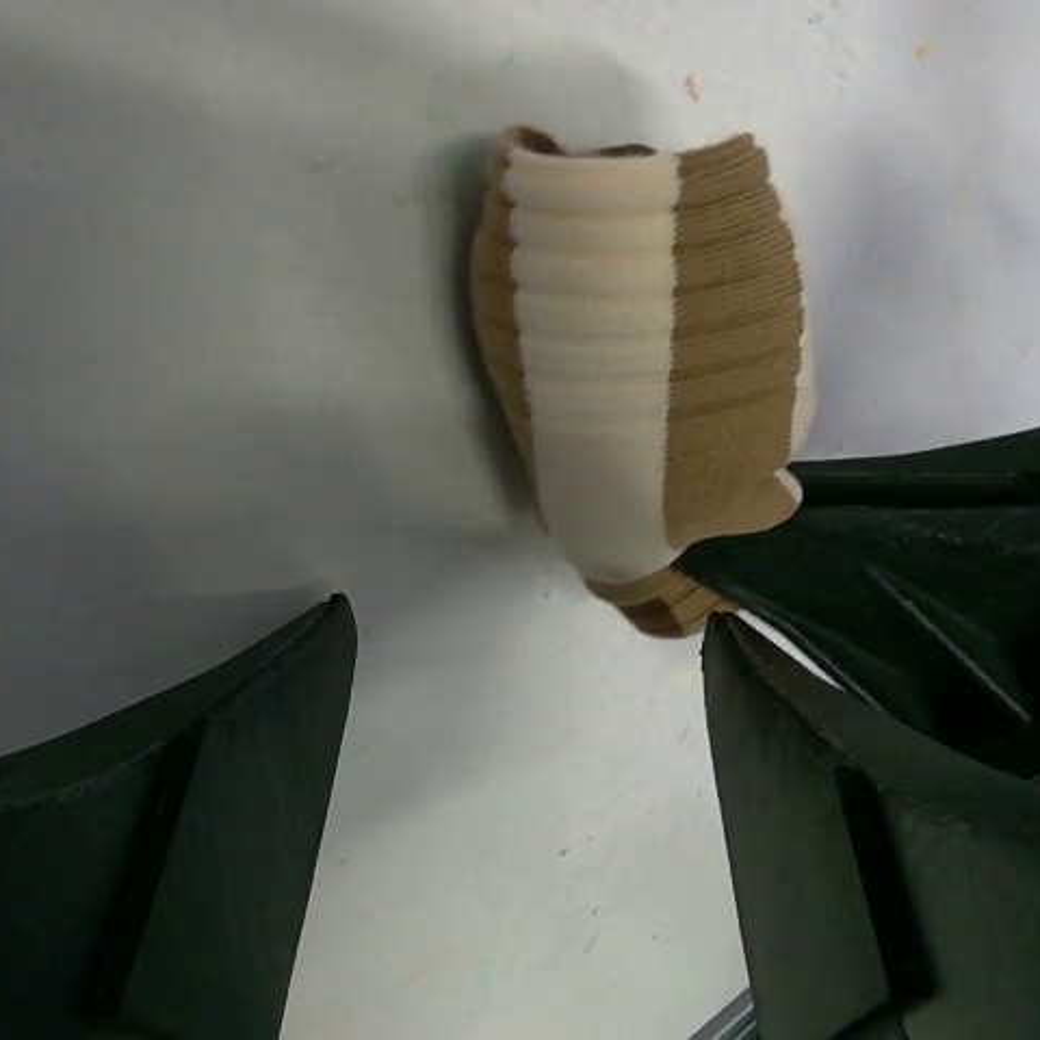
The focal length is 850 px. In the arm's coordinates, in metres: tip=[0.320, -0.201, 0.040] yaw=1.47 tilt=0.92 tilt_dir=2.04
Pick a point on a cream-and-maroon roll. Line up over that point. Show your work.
Cream-and-maroon roll: at (640, 315)
Going straight down, the gripper lands at: (419, 570)
Offset right in the image ~ 0.013 m
Offset up in the image ~ 0.055 m
Image right, in the arm's axes = (cos(yaw), sin(yaw)) = (cos(1.47), sin(1.47)) = (0.101, 0.995)
Image up, in the arm's axes = (-sin(yaw), cos(yaw)) = (-0.995, 0.101)
Move = offset right * image right + offset up * image up = 0.013 * (0.101, 0.995) + 0.055 * (-0.995, 0.101) = (-0.053, 0.018) m
Goal = tip + move = (0.320, -0.201) + (-0.053, 0.018) = (0.267, -0.183) m
Distance to move = sqrt((-0.053)**2 + 0.018**2) = 0.056 m
Lined up before the move (within 0.02 m)? 0.056 >= 0.02, so no
